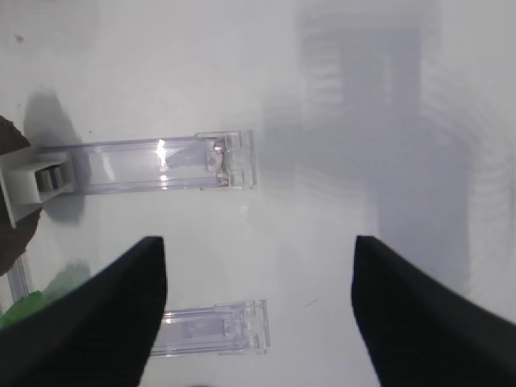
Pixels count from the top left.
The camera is 10 in above the work surface.
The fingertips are 6 in off the work surface.
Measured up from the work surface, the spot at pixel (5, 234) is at 2 in.
